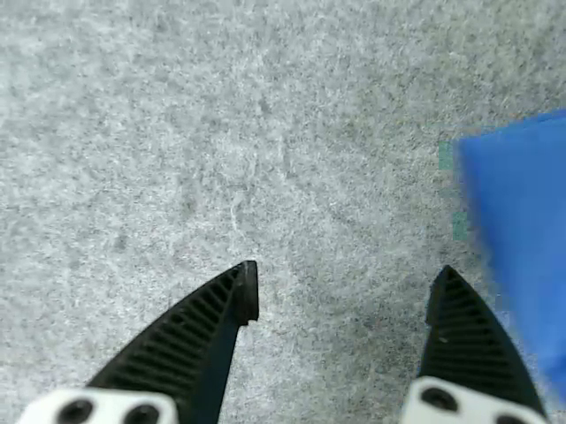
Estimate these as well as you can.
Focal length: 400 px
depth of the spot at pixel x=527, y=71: 7 inches.
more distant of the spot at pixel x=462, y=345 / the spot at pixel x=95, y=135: The spot at pixel x=95, y=135.
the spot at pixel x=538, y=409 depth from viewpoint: 3 inches.
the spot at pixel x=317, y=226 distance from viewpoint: 7 inches.
